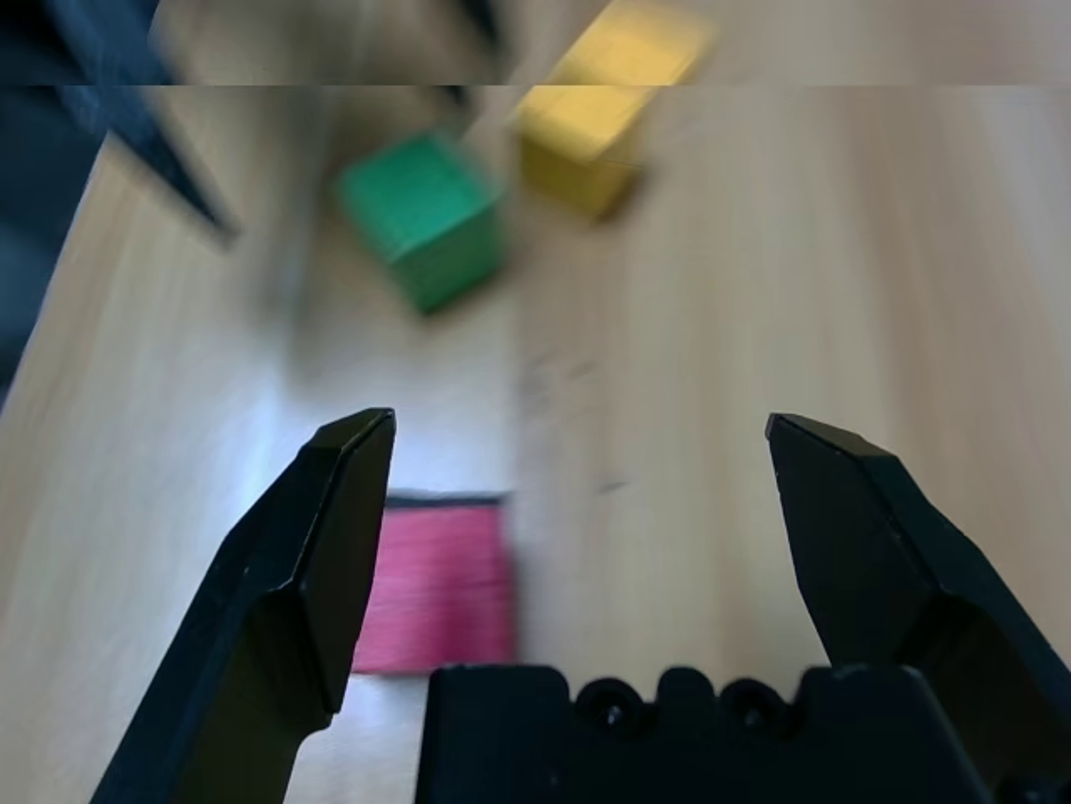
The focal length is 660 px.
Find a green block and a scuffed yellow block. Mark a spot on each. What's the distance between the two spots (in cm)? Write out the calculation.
Green block: at (422, 205), depth ~ 20.9 cm
Scuffed yellow block: at (578, 133), depth ~ 22.1 cm
Offset in the image plane ~ 5.8 cm
Depth offset = 22.1 - 20.9 = 1.2 cm
Distance = sqrt(offset in the image plane**2 + depth offset**2) = sqrt(5.8**2 + 1.2**2) = 5.9 cm
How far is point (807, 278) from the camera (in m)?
0.24
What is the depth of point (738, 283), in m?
0.24
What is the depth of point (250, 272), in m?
0.24
